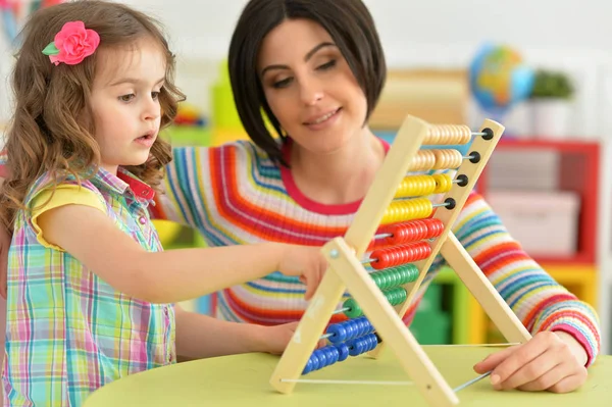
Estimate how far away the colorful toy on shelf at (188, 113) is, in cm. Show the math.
Opposite edges: (174, 120), (207, 120)
Physical size ≈ 7.6 cm
Size in pixels = 207 − 174 = 33 px
Focal length ≈ 1480 px
Distance = focal length × physical size ÷ size in pixels = 1480 × 7.6 ÷ 33 = 340.8 cm
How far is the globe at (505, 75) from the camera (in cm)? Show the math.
Opposite edges: (500, 44), (500, 116)
Physical size ≈ 16.1 cm
Size in pixels = 116 − 44 = 72 px
Distance = focal length × physical size ÷ size in pixels = 1480 × 16.1 ÷ 72 = 330.9 cm
